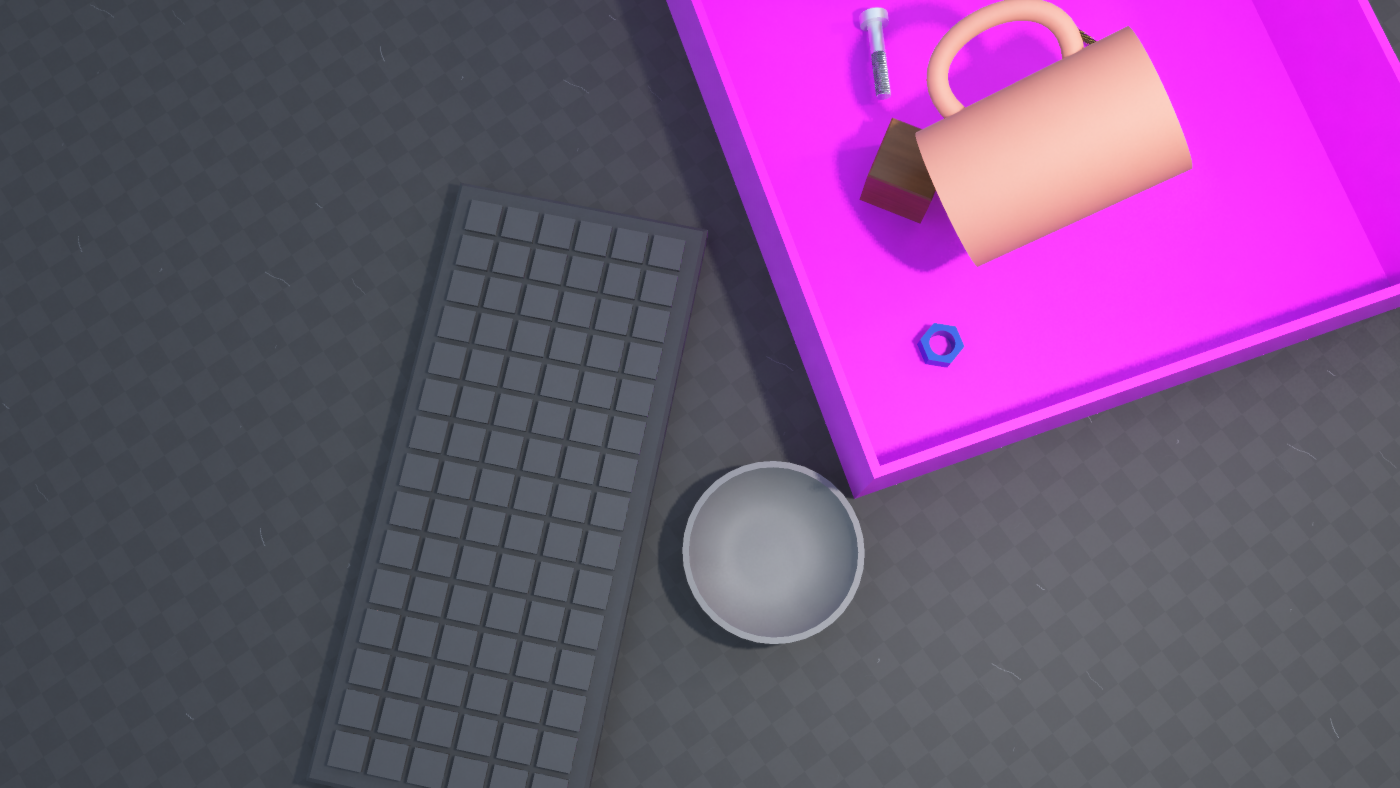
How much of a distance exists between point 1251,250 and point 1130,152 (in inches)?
5.94

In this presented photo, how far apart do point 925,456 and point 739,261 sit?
15.7 centimetres

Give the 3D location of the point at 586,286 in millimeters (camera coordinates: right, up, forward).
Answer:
(-57, 54, 603)

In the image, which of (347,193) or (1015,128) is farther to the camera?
(347,193)

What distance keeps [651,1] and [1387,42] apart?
36.2 cm

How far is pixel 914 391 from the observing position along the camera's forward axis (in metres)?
0.604

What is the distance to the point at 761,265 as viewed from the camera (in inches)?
24.48

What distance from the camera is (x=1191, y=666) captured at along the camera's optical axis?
57.9 centimetres

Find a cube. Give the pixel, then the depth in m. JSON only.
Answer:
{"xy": [899, 174], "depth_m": 0.592}

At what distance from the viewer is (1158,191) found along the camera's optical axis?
2.050 ft

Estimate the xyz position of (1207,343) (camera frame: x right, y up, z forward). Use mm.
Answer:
(256, 25, 608)

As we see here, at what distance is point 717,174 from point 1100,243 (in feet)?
0.659

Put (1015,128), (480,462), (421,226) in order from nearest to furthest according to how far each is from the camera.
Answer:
(1015,128)
(480,462)
(421,226)

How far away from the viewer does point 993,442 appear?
1.826ft

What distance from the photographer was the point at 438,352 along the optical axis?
597 millimetres

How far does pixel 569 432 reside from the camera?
0.591 metres

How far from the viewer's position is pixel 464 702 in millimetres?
565

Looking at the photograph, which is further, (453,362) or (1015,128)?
(453,362)

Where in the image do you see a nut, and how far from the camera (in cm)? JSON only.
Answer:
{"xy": [946, 333], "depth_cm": 60.3}
